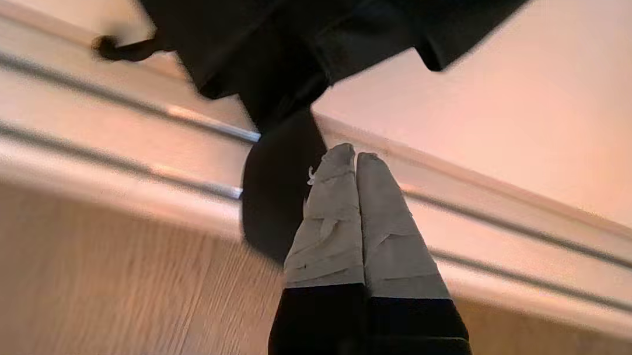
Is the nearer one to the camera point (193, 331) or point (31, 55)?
point (31, 55)

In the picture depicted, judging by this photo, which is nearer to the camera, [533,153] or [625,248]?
[533,153]

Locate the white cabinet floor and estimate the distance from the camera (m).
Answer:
(525,112), 0.314 m

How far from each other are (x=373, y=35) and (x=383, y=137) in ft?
0.32

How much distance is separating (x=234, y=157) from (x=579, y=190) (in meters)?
0.31

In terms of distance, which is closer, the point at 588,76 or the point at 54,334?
the point at 588,76

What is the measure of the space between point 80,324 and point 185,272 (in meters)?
0.11

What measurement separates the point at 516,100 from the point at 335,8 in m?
0.19

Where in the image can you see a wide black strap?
(274,193)

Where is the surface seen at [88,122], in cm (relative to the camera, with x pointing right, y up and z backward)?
(-15.4, 3.8, -25.5)

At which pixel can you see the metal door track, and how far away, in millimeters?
[117, 136], 260 millimeters

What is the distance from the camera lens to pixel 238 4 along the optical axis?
19.2 centimetres

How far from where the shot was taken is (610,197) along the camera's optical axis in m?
0.36

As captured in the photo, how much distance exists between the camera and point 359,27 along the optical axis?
210 millimetres

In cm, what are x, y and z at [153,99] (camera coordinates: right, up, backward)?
(-11.2, 5.4, -25.9)

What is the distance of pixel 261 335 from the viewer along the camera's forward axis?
0.41 m

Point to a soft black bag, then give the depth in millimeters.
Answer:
(315,13), 202 millimeters

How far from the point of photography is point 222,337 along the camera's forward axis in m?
0.40

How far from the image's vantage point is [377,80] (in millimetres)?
282

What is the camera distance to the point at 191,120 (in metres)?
0.27

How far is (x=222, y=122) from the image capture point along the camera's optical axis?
0.893 feet
